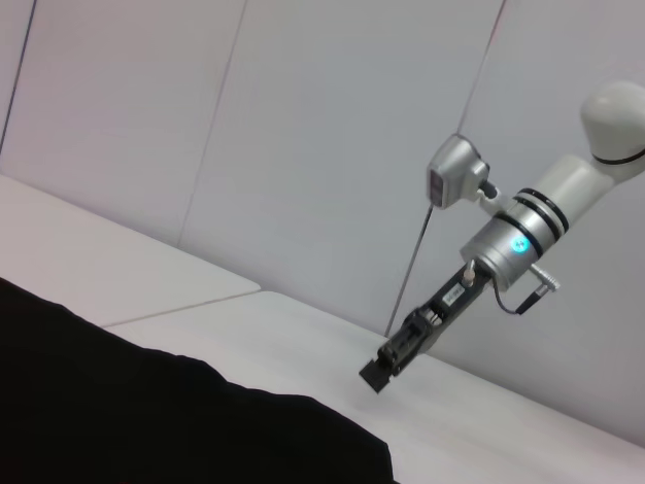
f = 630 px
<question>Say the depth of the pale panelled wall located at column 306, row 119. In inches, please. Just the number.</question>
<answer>34.5</answer>
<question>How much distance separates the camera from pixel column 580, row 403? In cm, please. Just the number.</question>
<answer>78.0</answer>
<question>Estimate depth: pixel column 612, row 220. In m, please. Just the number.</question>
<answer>0.759</answer>
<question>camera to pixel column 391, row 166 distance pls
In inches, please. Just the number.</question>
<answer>33.1</answer>
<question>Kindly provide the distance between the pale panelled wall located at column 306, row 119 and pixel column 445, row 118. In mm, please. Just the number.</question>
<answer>192</answer>
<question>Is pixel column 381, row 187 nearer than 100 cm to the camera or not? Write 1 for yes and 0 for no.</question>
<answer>1</answer>
